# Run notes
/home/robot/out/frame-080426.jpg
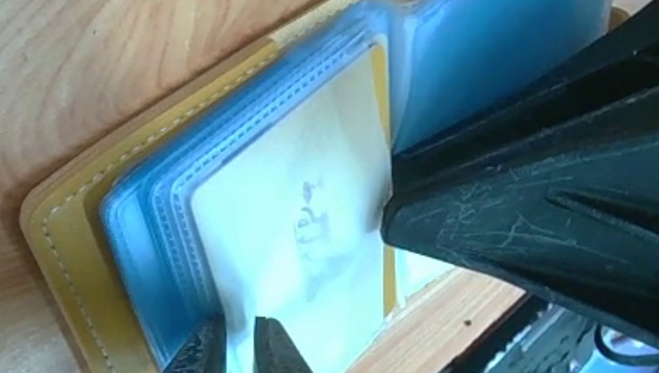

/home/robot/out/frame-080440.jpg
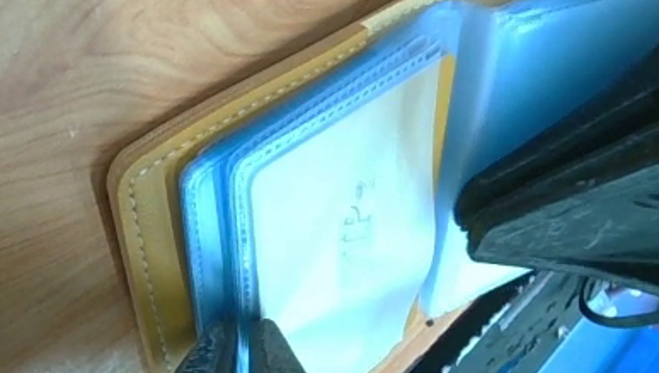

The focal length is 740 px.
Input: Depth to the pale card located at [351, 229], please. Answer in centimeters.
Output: 15.6 cm
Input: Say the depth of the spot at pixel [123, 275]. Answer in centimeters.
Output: 12.3 cm
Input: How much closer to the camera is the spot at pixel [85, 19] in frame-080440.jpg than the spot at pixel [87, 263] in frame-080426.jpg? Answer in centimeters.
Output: 2.5 cm
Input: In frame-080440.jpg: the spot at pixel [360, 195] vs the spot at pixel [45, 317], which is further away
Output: the spot at pixel [360, 195]
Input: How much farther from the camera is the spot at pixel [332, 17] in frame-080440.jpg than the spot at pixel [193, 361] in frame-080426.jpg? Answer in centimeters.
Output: 3.1 cm
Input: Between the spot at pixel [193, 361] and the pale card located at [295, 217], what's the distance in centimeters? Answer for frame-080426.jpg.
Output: 4.6 cm
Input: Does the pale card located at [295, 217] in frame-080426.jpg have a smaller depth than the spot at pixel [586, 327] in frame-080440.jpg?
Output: yep
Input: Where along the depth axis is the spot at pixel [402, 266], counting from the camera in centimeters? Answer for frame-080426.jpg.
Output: 19.5 cm
